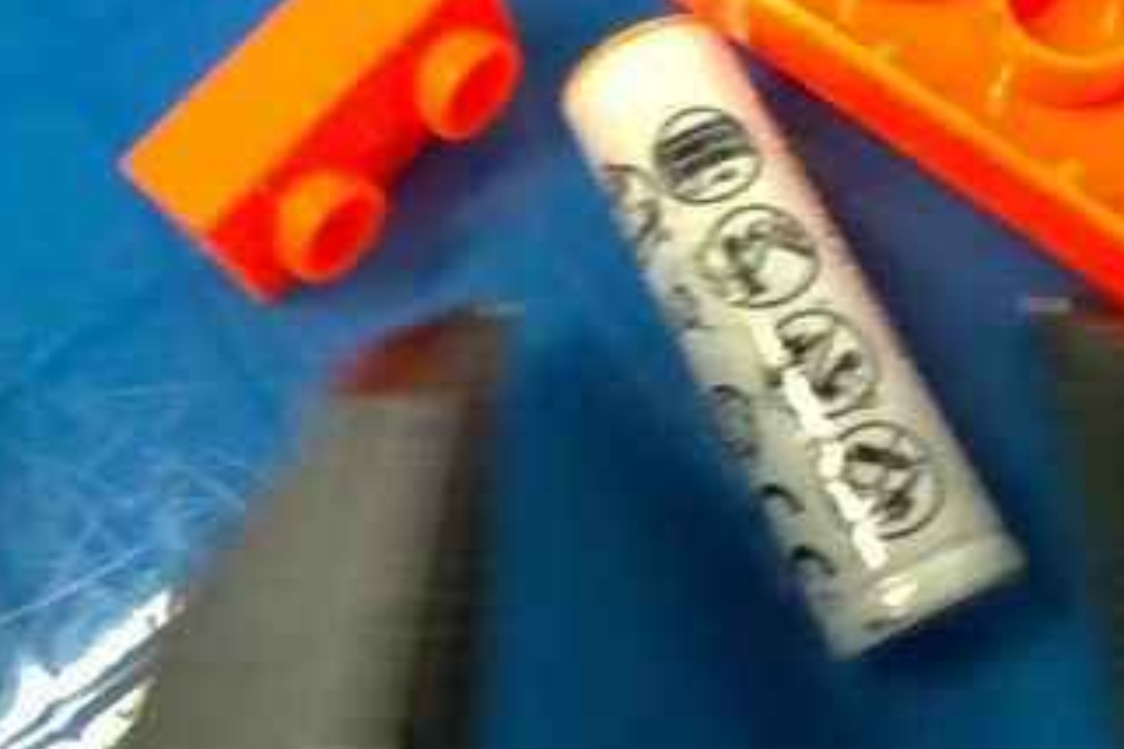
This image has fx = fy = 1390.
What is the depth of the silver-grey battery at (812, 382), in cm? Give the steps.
True size ≈ 5.0 cm
Edge pixels: (629, 29), (933, 616)
Size in pixels = √((933 − 629)² + (616 − 29)²) = 661 px
Depth = focal length × true size / size in pixels = 1390 × 5.0 / 661 = 10.5 cm
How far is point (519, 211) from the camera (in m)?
0.12
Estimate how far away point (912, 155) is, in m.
0.11
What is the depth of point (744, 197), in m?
0.10
